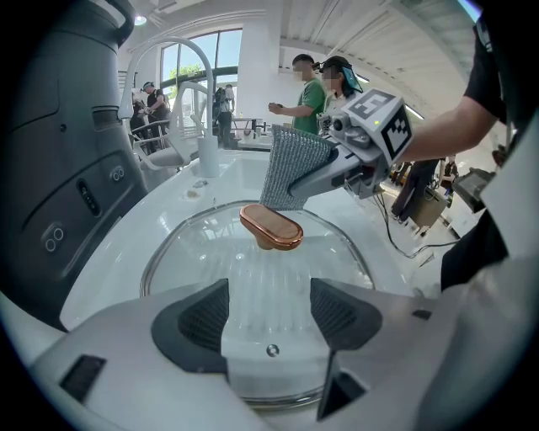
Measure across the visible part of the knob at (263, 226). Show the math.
True size ~ 6.6 cm
Edge pixels: (239, 213), (298, 245)
Size in the image = sqrt((298 - 239)**2 + (245 - 213)**2) = 67 px
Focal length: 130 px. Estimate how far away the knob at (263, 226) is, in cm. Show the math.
Distance = focal length * true size / size in the image = 130 * 6.6 / 67 = 12.8 cm
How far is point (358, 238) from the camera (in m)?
0.212
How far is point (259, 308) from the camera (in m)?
0.139
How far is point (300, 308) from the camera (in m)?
0.141
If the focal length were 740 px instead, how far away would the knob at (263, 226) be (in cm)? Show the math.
Distance = focal length * true size / size in the image = 740 * 6.6 / 67 = 72.9 cm
